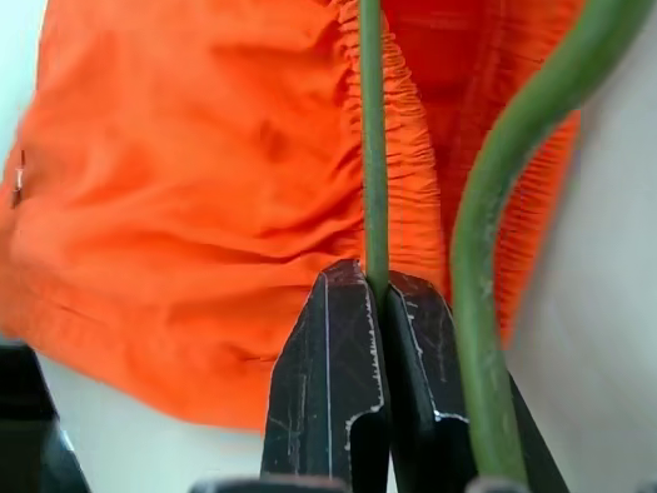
the spot at pixel (320,283) depth (from camera) - 3 in.
the spot at pixel (117,337) z distance from camera - 7 in.
range to the spot at pixel (413,214) - 4 in.
